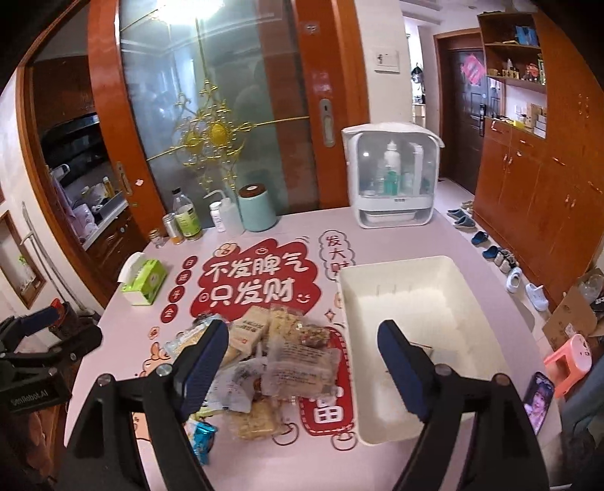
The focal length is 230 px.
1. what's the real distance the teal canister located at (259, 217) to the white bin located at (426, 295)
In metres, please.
0.533 m
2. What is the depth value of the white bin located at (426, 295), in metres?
0.452 m
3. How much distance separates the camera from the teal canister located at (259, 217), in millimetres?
715 mm
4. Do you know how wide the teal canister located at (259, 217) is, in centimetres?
10.2 cm
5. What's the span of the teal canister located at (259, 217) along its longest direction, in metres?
0.157 m
